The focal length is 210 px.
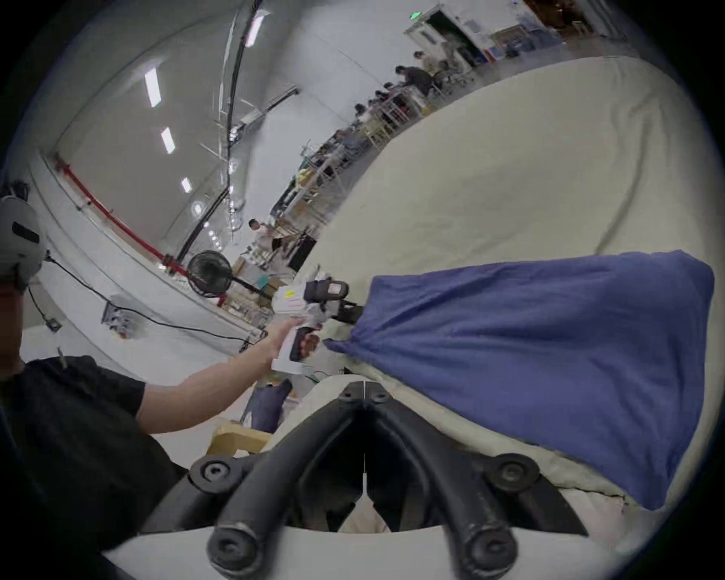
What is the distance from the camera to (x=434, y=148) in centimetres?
67.4

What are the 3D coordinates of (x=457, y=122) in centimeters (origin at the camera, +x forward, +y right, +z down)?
(66.4, 39.8, -70.6)

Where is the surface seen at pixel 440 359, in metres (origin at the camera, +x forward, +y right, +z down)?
(0.260, 0.102, 0.091)

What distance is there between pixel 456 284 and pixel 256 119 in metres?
7.29

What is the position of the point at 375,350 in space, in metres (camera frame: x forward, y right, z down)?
(0.359, 0.022, 0.103)

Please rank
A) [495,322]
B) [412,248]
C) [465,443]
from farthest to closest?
[412,248], [495,322], [465,443]

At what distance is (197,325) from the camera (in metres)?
1.75

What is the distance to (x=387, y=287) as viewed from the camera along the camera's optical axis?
0.43 m

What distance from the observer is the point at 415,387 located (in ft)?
0.88

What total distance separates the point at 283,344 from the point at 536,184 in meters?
0.59

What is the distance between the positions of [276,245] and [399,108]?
4.50 metres

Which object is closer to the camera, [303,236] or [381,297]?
[381,297]

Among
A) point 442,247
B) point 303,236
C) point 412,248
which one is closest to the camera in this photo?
point 442,247

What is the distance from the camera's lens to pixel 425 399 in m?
0.25

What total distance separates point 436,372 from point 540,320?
5.61 inches

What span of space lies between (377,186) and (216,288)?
121.3 cm

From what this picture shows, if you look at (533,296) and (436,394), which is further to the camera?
(436,394)

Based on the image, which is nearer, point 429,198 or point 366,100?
point 429,198

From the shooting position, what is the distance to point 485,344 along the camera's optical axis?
0.22 m

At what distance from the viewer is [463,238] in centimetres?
35.2

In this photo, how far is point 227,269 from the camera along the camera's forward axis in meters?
1.30

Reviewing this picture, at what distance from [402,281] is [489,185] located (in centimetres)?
27.6

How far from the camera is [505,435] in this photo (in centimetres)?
15.3
